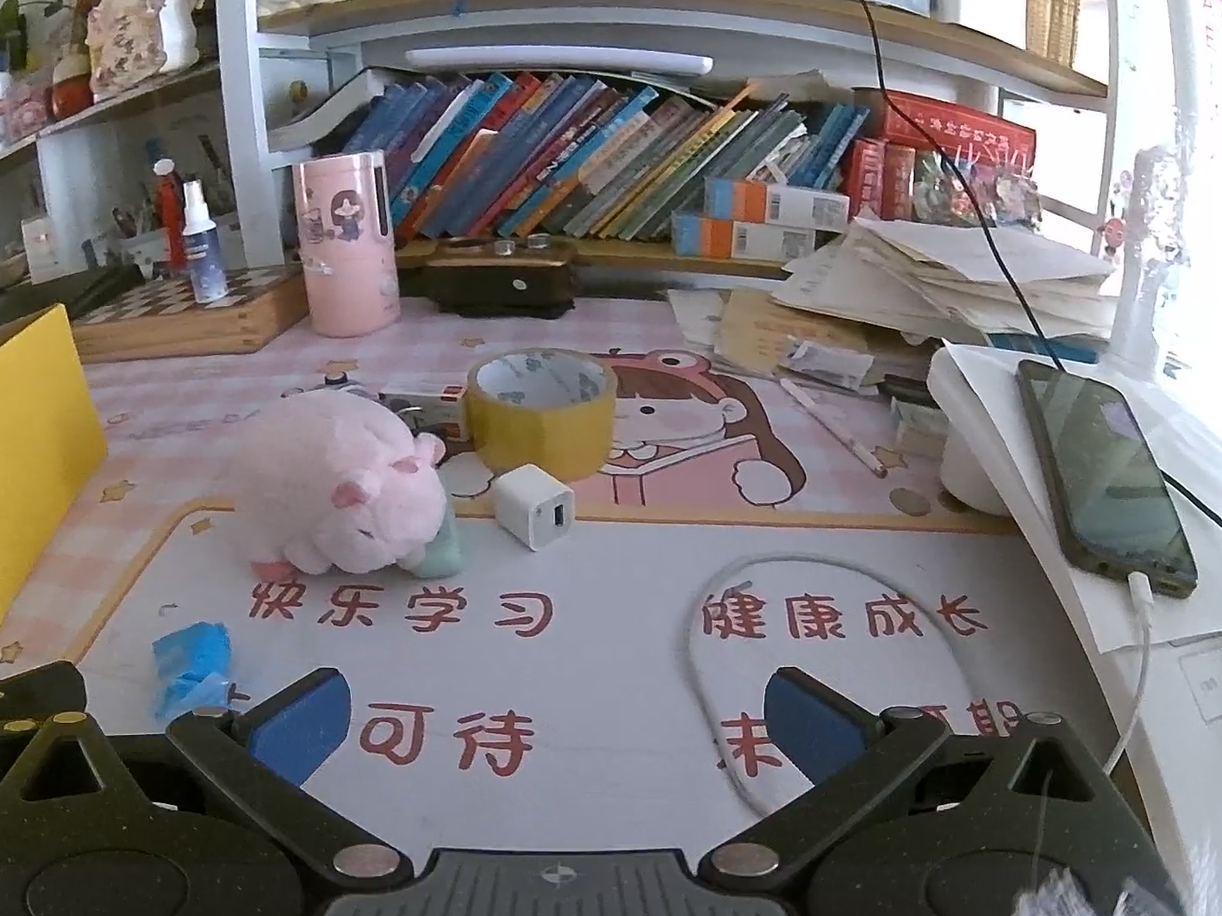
Along the camera's left-right direction, which way would the pink cylinder at (346, 241) have to move to get farther from the white charger cube at (533, 506): left or right?
Left.
The arm must reach the pink plush pig, starting from the charging phone; which direction across the image is that, left or right?
Left.
For someone standing across from the camera and looking straight back at it, is the pink plush pig to the right or left of the charging phone?
Right.
Were the two exactly the same model, which would appear tinier in this gripper's view, the charging phone or the spray bottle at (202, 246)?
The spray bottle.
If a sensor reports each object's distance from the lens in meters, which reading would be lower, the pink cylinder at (346, 241) or the yellow tape roll?
The yellow tape roll.
In the picture, if the yellow tape roll slid a little to the left, would the sideways gap between the yellow tape roll and the blue packet at (187, 668) widen?
No.
